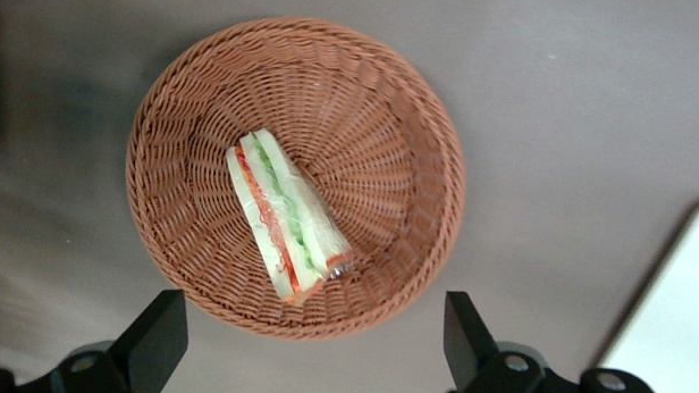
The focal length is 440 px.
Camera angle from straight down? 21°.
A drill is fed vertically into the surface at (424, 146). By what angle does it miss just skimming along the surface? 27°.
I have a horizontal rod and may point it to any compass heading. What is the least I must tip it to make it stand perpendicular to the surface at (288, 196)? 34°.
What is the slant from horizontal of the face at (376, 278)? 62°.
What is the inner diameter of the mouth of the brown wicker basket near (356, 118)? 27.2 cm.
